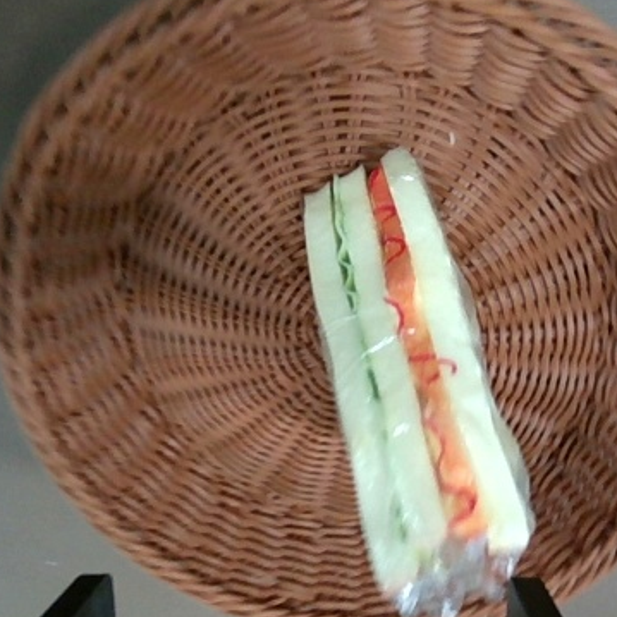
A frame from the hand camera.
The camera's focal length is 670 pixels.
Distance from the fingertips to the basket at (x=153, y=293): 7.2 inches.
